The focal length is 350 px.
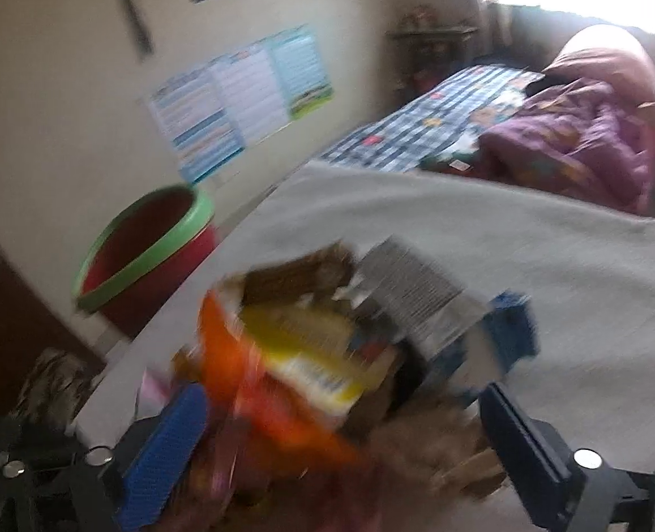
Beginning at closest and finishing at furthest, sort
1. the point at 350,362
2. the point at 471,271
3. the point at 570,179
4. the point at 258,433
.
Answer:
the point at 258,433 → the point at 350,362 → the point at 471,271 → the point at 570,179

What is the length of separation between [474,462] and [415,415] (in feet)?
0.129

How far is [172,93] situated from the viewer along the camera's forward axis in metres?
1.454

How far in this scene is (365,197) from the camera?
0.413 metres

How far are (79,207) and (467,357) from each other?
5.620ft

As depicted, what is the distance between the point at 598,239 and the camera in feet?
0.890

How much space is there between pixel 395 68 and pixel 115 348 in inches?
112.19

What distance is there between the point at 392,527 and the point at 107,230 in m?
0.568

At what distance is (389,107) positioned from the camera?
2659mm

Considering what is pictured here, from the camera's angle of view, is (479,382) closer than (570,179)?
Yes

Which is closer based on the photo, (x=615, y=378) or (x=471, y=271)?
(x=615, y=378)

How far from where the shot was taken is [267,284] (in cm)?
17.9

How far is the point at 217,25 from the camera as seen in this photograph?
1452 mm

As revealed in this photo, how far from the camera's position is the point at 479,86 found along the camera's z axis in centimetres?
157.7

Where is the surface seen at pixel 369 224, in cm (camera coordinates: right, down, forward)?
(4.5, -4.5, 37.5)

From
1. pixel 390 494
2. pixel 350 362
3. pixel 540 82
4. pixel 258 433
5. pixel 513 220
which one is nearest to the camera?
pixel 258 433

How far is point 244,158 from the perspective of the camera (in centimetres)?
190.6

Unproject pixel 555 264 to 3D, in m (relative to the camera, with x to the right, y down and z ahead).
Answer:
(0.207, -0.005, 0.269)

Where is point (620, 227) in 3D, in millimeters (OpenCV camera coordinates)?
(310, -48, 272)

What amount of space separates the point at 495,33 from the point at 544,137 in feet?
6.725

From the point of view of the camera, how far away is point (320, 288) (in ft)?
0.587

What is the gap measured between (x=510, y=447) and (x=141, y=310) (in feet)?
1.332

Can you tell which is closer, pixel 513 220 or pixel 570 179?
pixel 513 220
